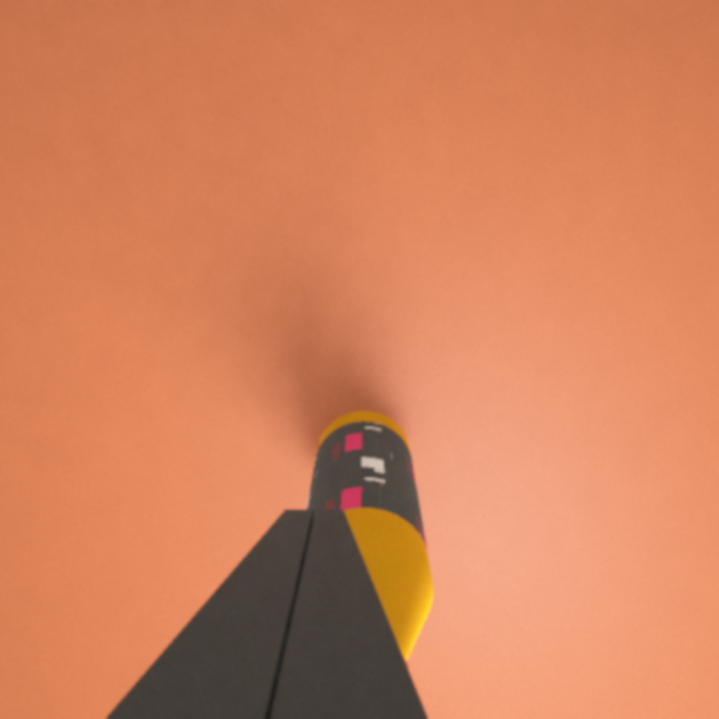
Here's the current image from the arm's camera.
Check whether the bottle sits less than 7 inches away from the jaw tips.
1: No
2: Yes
2
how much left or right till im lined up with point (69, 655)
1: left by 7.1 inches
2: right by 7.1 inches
1
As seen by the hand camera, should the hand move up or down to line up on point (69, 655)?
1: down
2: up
1
